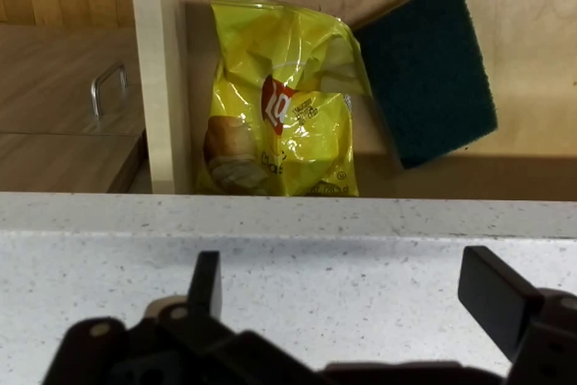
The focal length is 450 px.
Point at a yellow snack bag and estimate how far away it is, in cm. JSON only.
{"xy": [278, 152], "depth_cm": 28.4}
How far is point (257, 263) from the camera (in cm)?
20.3
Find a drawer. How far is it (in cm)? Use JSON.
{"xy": [561, 152], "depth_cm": 34.1}
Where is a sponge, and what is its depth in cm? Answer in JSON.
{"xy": [417, 42], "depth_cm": 28.0}
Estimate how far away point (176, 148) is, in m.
0.262
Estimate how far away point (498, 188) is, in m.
0.354
